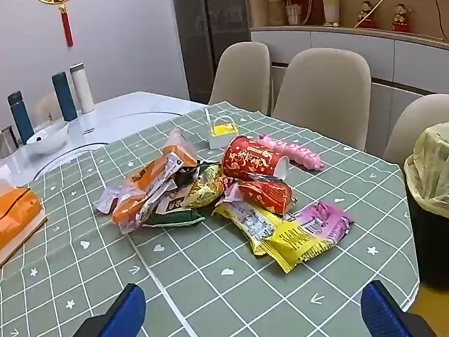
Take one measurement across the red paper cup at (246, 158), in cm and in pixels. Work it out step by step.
Actual size ≈ 9.9 cm
Edges: (224, 154), (287, 166)
Size in the image = √((287 - 224)² + (166 - 154)²) = 64 px
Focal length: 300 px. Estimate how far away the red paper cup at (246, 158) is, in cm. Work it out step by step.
Distance = focal length × actual size / size in the image = 300 × 9.9 / 64 = 46.4 cm
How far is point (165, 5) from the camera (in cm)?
179.5
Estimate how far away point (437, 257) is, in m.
0.47
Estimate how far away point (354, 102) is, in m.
1.00
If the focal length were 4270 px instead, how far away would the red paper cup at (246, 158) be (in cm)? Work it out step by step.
Distance = focal length × actual size / size in the image = 4270 × 9.9 / 64 = 660.5 cm
